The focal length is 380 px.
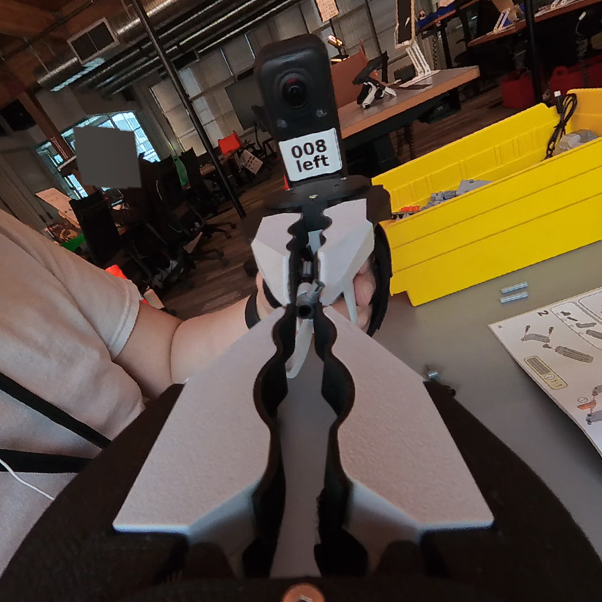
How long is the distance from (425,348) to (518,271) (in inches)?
5.43

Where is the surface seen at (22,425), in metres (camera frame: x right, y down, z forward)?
(-0.211, 0.095, 0.285)

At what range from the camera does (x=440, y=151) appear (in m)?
0.535

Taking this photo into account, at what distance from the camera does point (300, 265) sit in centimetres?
18.2

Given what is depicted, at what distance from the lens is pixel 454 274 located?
0.401 m

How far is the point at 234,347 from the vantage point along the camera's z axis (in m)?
0.109

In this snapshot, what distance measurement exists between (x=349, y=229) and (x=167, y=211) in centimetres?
337.5

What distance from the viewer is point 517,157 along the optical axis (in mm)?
528

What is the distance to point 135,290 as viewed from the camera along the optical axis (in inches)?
18.21

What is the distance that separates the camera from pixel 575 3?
2.457 metres

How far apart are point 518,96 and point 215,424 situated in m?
4.922

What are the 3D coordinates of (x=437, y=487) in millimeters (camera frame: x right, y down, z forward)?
(25, 34, 66)

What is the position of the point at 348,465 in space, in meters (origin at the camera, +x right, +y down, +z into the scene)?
(0.009, 0.032, 0.071)

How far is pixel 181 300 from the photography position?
10.726 ft

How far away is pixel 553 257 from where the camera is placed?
39.2 cm

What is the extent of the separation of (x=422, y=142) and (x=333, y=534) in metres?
4.801
